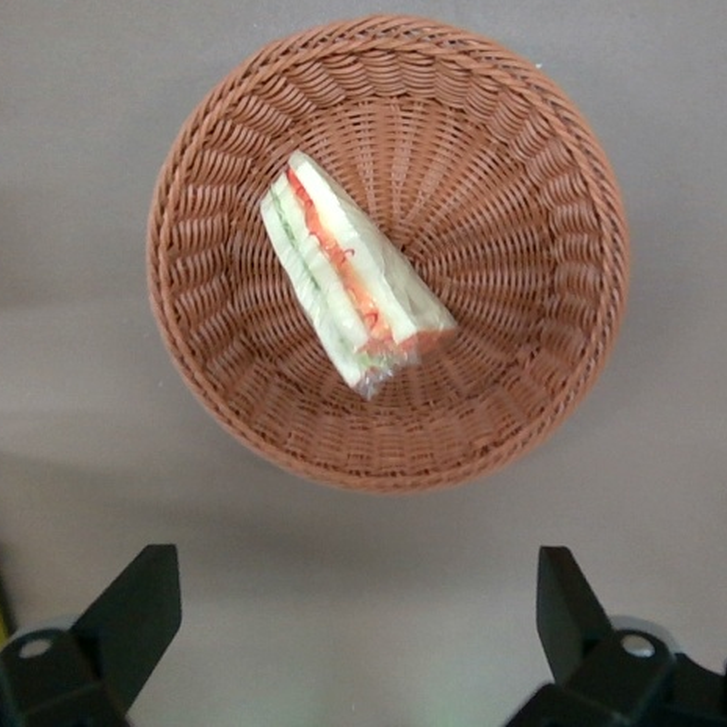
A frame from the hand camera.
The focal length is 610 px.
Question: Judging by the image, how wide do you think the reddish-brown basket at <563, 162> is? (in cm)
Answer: 28.7

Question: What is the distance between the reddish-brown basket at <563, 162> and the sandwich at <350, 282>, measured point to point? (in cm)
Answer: 14.6

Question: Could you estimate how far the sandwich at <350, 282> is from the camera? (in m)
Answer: 0.322

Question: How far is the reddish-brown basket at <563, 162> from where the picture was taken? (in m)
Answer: 0.354

